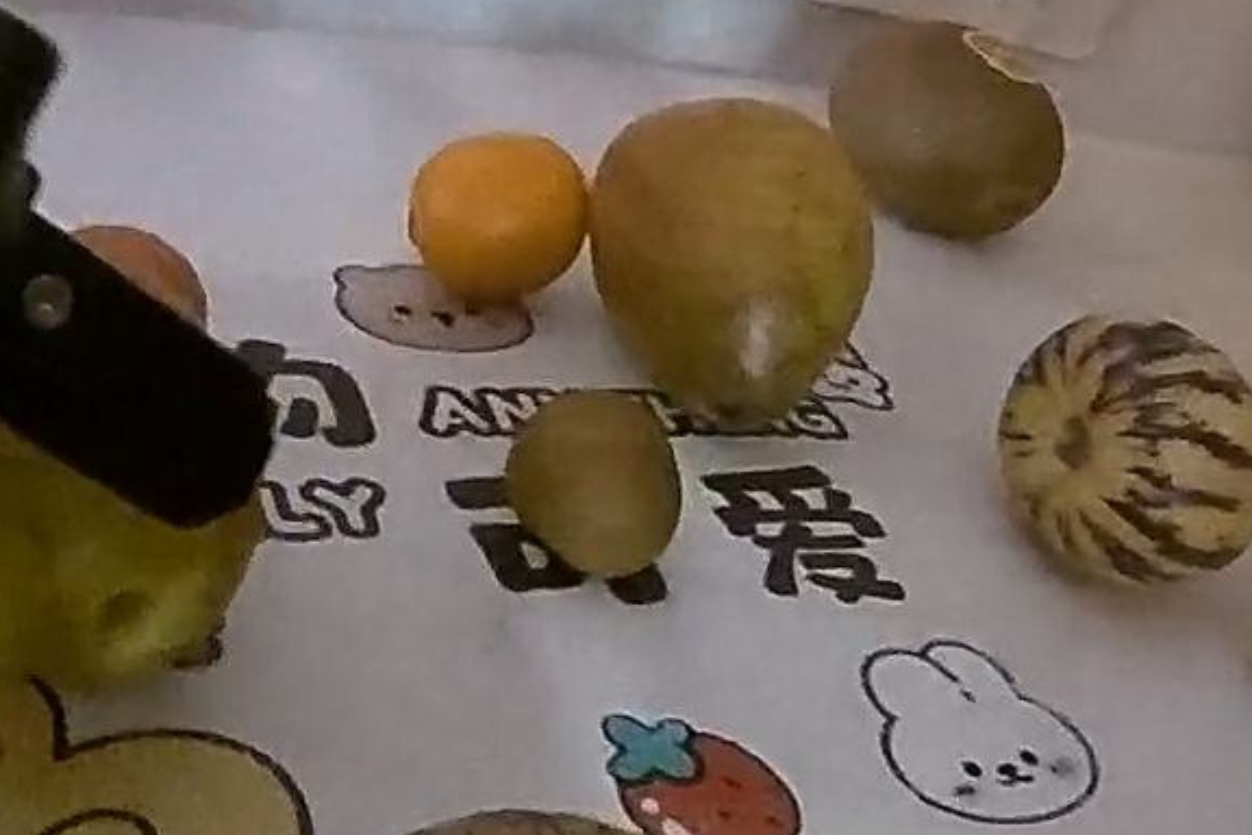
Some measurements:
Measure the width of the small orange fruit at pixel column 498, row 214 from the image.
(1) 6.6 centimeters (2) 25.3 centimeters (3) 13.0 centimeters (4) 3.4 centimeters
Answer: 4
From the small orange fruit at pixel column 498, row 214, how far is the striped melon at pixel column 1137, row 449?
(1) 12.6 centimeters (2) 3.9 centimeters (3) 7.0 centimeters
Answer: 1
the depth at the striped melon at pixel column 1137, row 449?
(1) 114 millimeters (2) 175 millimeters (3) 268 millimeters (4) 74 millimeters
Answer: 3
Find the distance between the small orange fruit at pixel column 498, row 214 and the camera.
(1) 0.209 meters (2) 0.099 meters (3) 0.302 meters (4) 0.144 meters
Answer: 3
